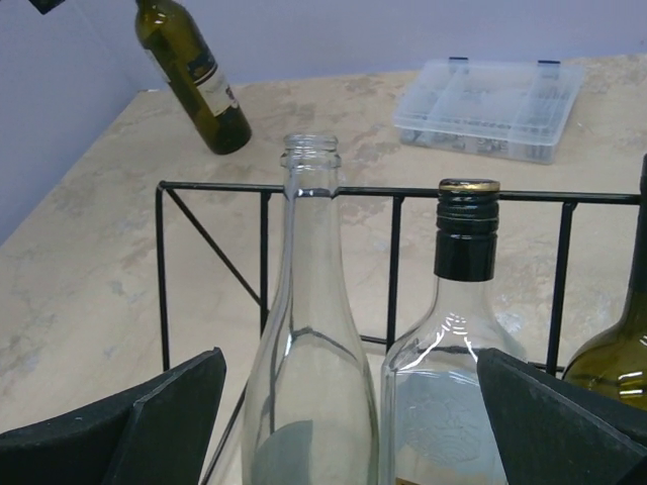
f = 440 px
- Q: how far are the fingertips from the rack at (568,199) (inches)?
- The rack at (568,199) is 5.1 in away.
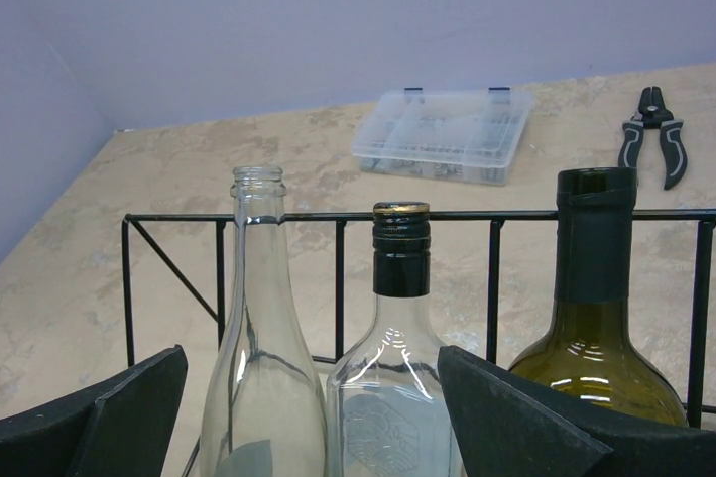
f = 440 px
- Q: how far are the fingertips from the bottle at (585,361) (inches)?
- The bottle at (585,361) is 4.9 in away.
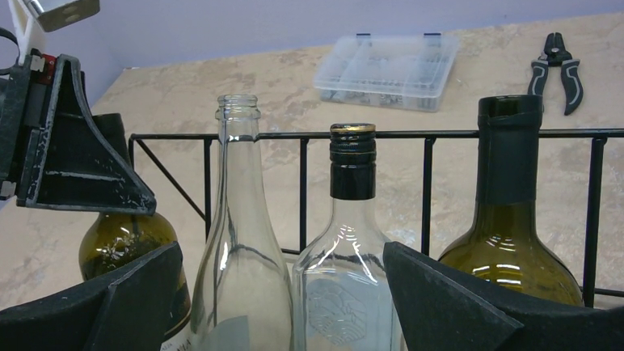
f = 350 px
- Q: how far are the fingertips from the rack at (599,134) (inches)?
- The rack at (599,134) is 7.1 in away.
